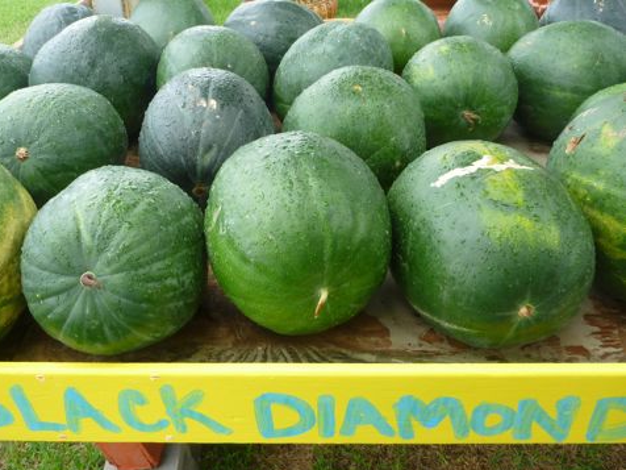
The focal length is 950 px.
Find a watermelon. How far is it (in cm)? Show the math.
Location: (489, 244)
Opposite edges: (410, 165), (566, 323)
Span in the image = √((566 - 410)² + (323 - 165)²) = 222 px
Physical span ≈ 29.0 cm
Depth = focal length · physical span / span in the image = 950 · 29.0 / 222 = 124.1 cm
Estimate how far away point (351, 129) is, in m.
1.444
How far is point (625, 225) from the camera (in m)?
1.308
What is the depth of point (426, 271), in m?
1.270
